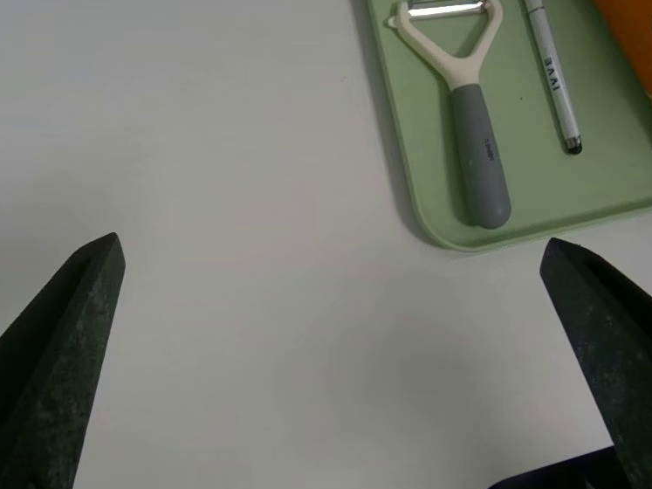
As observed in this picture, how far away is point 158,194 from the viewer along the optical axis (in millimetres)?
315

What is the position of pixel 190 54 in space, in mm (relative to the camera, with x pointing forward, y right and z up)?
(326, -78, 109)

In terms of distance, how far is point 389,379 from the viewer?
333 millimetres

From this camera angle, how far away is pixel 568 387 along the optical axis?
35.6cm

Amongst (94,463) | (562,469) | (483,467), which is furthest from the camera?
(562,469)

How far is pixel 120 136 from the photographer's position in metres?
0.31

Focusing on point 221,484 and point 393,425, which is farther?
point 393,425

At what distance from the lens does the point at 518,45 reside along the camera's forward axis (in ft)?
1.20

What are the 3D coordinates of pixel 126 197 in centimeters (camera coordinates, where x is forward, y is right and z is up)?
(31.1, -11.3, 2.6)

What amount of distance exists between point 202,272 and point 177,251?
18 millimetres

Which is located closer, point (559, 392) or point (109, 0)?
point (109, 0)

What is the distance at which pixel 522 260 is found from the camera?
357mm

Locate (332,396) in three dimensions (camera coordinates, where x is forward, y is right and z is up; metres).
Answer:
(0.325, 0.004, -0.089)

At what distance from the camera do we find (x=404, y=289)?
34.0cm

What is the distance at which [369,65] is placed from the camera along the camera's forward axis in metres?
0.35

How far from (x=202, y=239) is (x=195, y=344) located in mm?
59

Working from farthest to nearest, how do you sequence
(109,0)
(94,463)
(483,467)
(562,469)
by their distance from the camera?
1. (562,469)
2. (483,467)
3. (109,0)
4. (94,463)

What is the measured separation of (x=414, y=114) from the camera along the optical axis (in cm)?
34.8

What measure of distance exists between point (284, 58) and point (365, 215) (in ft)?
0.34

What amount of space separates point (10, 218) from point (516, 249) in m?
0.30

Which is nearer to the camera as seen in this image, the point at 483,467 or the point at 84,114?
the point at 84,114

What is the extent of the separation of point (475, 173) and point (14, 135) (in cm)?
26.0
